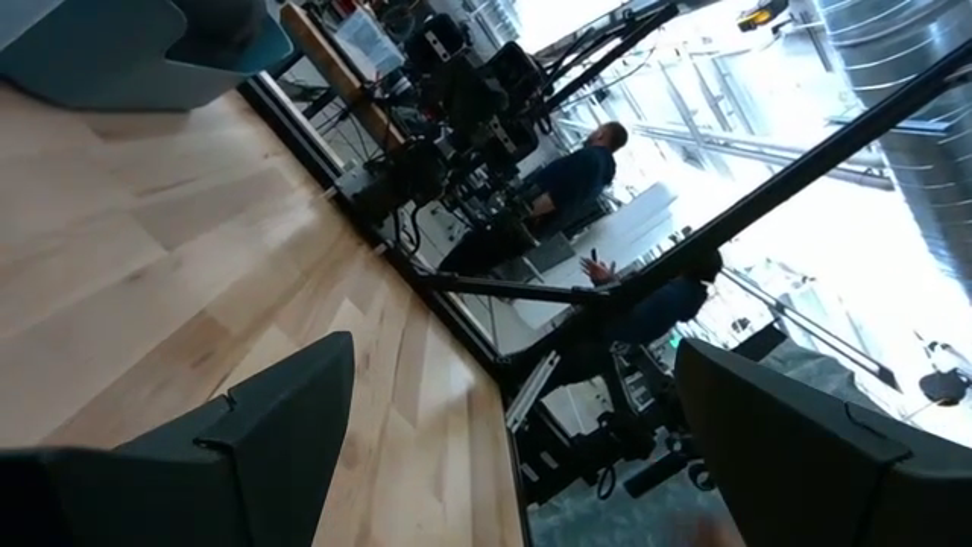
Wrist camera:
**Question:** How far ahead of the fingertips, along the approach axis, is the teal bin at pixel (85, 61)? A rough figure will do.
**Answer:** 10 in

**Question:** Give the horizontal offset in the image from the fingertips to the teal bin at pixel (85, 61). A rough figure will do.
**Answer:** left: 11 in

